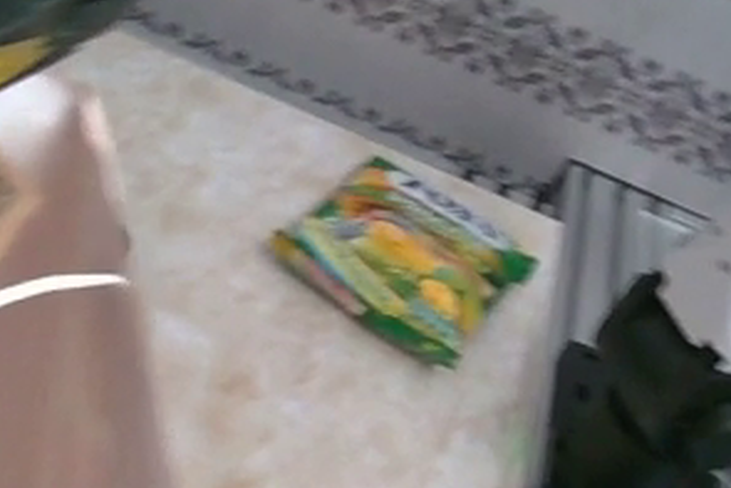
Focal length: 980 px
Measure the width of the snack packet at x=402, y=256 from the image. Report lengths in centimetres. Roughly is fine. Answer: 13 cm
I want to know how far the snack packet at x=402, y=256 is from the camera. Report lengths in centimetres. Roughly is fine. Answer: 61 cm
